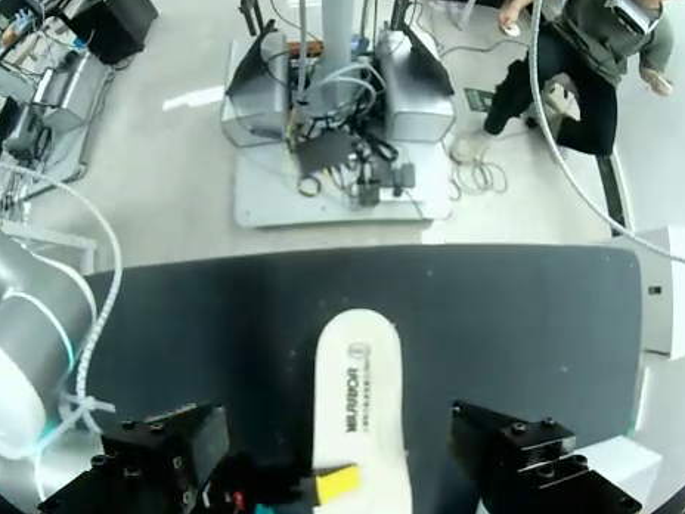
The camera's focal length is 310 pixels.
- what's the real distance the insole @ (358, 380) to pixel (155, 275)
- approximately 0.369 m
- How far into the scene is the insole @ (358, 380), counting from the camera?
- approximately 0.222 m
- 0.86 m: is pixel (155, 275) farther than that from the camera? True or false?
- false
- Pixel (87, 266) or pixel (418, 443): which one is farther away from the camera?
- pixel (87, 266)
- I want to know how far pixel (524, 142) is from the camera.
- approximately 1.281 m
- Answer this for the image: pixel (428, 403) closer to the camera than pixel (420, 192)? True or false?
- true
